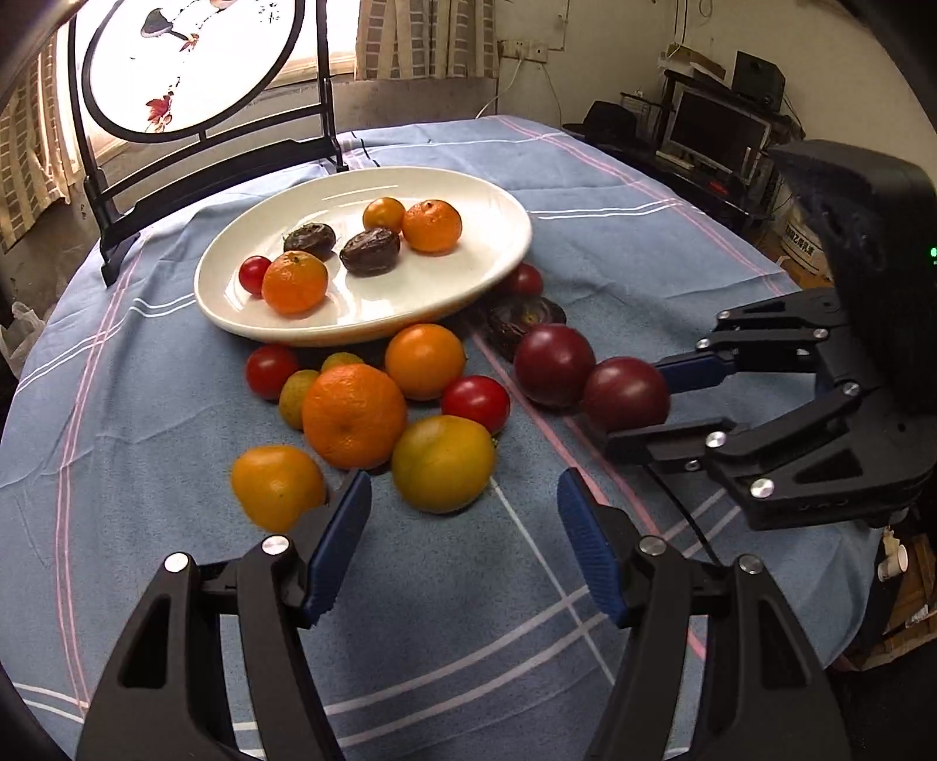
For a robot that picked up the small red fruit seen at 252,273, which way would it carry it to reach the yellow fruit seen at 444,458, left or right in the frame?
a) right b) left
a
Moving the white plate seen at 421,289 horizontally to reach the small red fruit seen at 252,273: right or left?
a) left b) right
a
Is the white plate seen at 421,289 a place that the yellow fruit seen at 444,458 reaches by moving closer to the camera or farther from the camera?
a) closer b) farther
b
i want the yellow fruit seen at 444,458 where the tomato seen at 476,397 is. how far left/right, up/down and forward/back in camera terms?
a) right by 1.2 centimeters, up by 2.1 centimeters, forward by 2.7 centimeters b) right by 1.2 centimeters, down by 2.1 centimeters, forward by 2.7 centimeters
a
